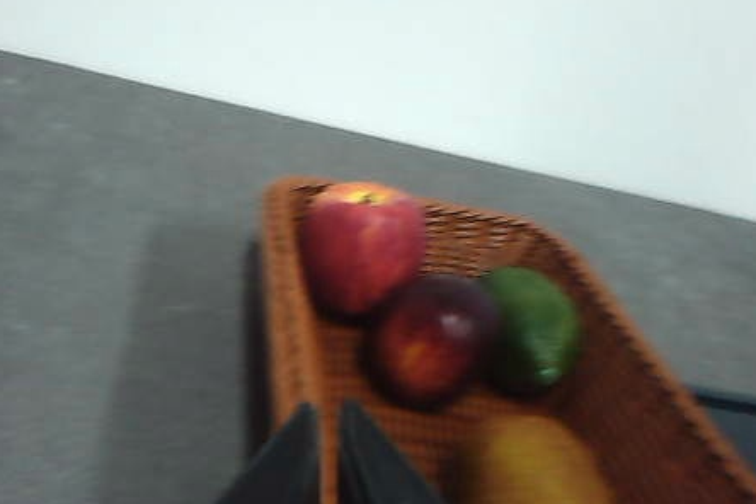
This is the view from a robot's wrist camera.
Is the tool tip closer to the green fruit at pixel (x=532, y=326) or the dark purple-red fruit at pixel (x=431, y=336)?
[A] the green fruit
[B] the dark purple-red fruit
[B] the dark purple-red fruit
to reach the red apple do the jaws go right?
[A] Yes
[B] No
[A] Yes
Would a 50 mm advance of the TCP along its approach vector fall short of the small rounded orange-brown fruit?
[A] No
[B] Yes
[B] Yes
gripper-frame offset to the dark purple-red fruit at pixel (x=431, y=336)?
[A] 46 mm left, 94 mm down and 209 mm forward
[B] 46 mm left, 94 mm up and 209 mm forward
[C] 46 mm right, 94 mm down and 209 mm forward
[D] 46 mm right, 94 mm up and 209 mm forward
[C] 46 mm right, 94 mm down and 209 mm forward
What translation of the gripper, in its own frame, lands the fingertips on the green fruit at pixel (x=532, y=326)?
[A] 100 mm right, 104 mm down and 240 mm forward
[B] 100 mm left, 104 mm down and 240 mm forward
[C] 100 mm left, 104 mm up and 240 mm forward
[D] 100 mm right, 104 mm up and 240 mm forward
[A] 100 mm right, 104 mm down and 240 mm forward
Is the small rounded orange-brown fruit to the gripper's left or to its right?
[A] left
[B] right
[B] right
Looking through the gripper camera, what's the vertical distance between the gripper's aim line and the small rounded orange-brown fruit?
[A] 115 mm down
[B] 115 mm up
[A] 115 mm down
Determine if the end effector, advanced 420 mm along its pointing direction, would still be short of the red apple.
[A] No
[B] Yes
[A] No
